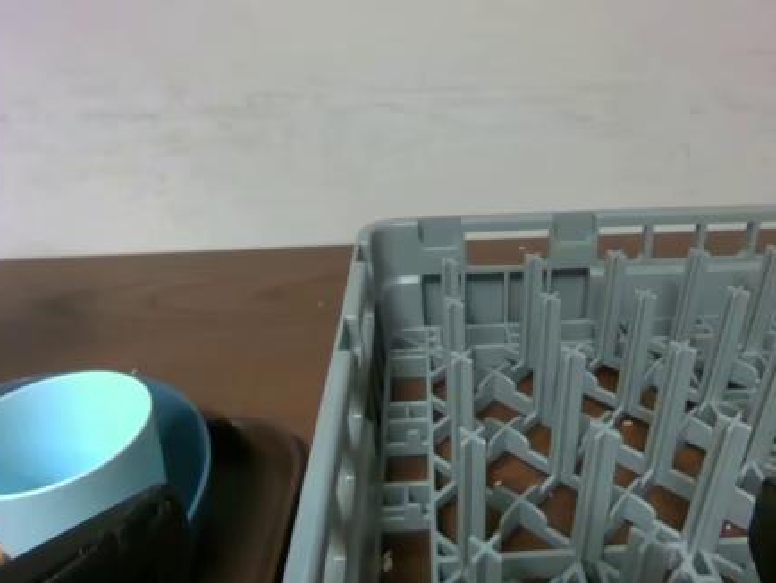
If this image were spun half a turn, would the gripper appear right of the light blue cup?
no
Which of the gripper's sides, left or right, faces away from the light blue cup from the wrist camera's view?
right
